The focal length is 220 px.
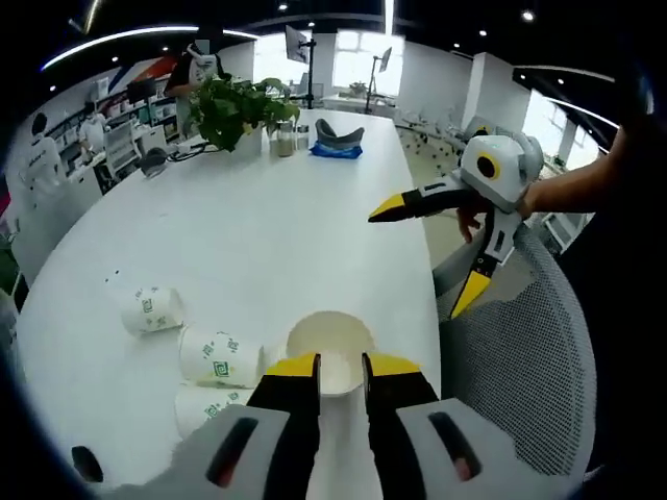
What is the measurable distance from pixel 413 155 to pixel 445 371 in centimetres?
362.8

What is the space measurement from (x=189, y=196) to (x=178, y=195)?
4.8 cm

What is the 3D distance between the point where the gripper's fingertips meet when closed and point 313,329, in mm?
54

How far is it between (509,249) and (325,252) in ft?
0.916

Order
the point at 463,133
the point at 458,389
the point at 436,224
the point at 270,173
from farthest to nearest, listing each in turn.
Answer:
the point at 463,133, the point at 436,224, the point at 270,173, the point at 458,389

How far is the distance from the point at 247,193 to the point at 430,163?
3373 millimetres

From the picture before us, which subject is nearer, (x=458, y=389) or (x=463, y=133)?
(x=458, y=389)

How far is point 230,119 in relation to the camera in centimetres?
51.4

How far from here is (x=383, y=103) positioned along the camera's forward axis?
2748 millimetres

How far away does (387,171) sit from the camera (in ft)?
2.167

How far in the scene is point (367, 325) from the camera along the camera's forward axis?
0.281 m

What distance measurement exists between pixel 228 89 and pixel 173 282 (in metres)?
0.603

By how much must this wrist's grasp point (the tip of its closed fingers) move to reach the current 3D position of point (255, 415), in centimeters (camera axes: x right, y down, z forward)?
(-2.3, 0.1, -7.4)

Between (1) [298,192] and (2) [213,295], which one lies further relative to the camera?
(1) [298,192]

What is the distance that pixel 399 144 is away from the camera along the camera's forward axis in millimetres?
947

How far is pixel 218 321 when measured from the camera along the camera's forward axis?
258mm

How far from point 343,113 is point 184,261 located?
169.3 cm

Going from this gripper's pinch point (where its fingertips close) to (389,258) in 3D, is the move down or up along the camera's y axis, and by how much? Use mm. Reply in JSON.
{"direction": "up", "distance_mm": 33}

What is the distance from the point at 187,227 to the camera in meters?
0.391

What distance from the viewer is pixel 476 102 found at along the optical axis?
311.8 centimetres

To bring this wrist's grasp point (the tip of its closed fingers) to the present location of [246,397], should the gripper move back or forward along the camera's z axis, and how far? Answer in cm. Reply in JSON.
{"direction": "forward", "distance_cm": 3.2}

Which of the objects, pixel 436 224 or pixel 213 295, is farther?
pixel 436 224

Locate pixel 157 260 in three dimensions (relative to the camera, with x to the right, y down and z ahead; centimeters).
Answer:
(-34.5, 2.3, 31.5)

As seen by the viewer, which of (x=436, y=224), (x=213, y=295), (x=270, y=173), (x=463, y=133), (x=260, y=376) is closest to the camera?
(x=260, y=376)

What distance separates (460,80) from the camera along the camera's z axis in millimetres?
3472

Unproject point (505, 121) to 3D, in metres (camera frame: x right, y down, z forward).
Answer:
(3.523, -2.687, 3.030)

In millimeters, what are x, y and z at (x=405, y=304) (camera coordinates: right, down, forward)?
(100, 83, 309)
